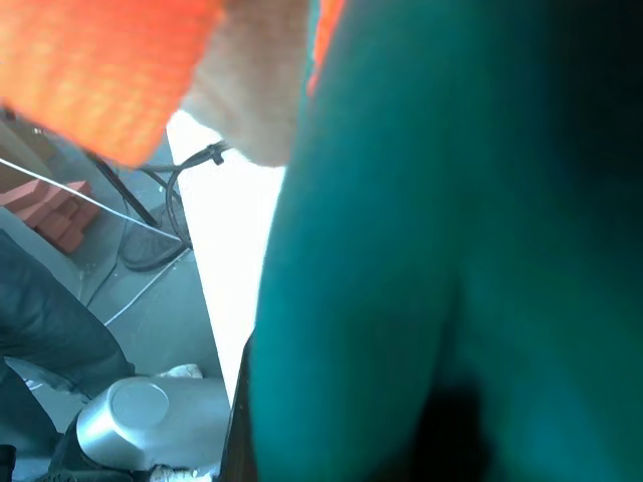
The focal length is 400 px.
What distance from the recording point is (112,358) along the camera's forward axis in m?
0.87

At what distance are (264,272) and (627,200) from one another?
5.3 cm

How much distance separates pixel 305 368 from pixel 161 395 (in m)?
0.38

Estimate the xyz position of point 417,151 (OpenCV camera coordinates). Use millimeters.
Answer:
(14, -13, 56)

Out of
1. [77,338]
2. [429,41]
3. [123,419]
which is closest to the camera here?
[429,41]

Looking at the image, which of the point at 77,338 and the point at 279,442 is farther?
the point at 77,338

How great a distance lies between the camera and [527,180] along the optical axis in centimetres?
5.8

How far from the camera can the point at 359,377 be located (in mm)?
57

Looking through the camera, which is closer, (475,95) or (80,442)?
(475,95)

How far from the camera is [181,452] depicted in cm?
38.1

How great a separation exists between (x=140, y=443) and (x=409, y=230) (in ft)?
1.28

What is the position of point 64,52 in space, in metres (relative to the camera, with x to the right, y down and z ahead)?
(-0.042, -0.031, 0.065)

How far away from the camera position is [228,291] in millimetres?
293

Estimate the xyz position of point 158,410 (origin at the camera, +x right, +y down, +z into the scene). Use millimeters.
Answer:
(-149, 160, 371)

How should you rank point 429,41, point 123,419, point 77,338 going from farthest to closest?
point 77,338 → point 123,419 → point 429,41

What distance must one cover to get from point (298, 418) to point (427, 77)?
0.05m

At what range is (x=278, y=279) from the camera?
56 millimetres

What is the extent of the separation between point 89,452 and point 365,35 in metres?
0.43

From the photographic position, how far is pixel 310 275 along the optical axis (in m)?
0.06

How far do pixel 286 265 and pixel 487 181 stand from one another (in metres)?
0.03

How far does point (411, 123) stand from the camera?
5.5 centimetres

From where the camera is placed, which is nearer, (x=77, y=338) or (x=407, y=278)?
(x=407, y=278)

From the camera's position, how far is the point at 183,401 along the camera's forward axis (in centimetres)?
39.0
